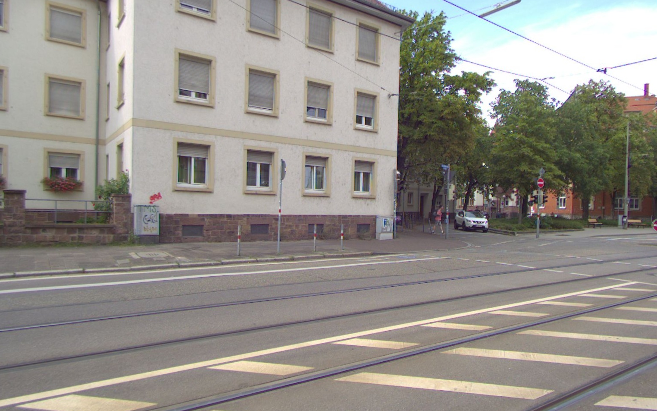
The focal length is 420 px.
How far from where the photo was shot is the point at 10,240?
1195 cm

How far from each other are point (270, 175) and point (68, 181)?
8.74m

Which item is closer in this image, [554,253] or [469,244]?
[554,253]

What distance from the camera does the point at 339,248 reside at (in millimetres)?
14938

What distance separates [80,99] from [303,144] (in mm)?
9931

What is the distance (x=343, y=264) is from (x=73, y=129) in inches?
564

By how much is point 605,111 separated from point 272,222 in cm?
5009

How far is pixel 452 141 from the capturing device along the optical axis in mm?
26445

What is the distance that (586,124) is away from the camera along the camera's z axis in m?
42.7

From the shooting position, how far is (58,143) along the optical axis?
17635 mm

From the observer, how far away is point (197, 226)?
15.4 meters

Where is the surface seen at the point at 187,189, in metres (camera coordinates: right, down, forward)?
(-5.06, -0.54, 15.05)

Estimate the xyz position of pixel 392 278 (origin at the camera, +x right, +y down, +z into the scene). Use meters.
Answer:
(1.34, 1.47, 9.02)

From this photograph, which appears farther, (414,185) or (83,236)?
(414,185)

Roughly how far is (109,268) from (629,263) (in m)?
14.0

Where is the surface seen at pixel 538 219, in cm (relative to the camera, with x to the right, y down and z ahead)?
(1753, 117, 3628)

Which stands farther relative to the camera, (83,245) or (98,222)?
(98,222)

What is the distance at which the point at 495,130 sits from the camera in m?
38.2

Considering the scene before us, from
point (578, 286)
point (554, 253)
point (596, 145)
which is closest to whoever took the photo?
point (578, 286)

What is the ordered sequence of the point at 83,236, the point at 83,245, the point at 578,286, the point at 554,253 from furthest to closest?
1. the point at 554,253
2. the point at 83,236
3. the point at 83,245
4. the point at 578,286

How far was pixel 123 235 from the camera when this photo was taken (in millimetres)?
13746

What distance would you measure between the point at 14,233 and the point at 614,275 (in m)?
16.0

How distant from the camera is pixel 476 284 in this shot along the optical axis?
8.43 meters
